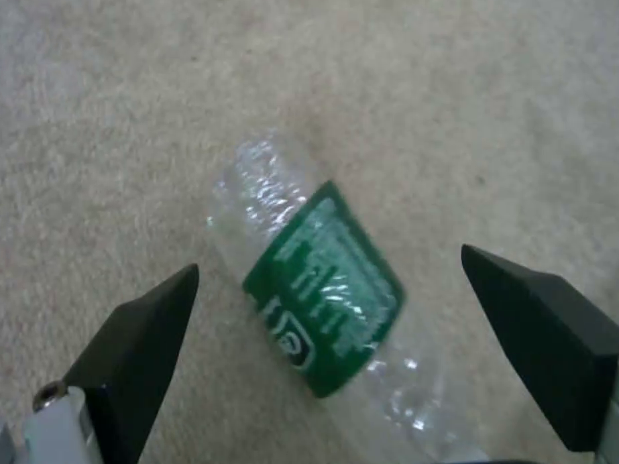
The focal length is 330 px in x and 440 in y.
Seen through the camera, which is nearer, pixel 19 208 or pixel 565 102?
pixel 19 208

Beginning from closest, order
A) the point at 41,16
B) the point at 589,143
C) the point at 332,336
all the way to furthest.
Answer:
1. the point at 332,336
2. the point at 41,16
3. the point at 589,143

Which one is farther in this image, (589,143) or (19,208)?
(589,143)

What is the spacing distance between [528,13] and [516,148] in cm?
15.7

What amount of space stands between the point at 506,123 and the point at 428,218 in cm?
12.5

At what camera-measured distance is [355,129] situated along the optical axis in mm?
246

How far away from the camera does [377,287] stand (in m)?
0.155

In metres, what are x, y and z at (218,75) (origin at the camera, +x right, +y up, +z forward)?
(-0.063, 0.081, 0.226)

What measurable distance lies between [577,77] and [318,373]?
0.385 m

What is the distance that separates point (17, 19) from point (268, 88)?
15.5cm

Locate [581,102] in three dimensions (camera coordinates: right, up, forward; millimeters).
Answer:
(280, 100, 340)

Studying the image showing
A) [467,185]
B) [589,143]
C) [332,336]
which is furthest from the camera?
[589,143]

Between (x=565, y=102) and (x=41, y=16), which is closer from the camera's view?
(x=41, y=16)

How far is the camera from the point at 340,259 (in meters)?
0.151

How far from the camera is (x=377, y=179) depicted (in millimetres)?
239

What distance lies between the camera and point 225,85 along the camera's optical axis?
22.5 cm

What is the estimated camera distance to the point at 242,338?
18.2cm

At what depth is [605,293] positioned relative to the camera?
0.886 feet

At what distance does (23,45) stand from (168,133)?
0.304 ft

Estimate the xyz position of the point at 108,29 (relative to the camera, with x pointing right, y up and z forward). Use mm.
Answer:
(-132, 100, 213)

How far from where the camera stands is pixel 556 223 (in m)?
0.277

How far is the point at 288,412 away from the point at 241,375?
0.096ft

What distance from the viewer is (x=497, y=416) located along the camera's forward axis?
8.33 inches
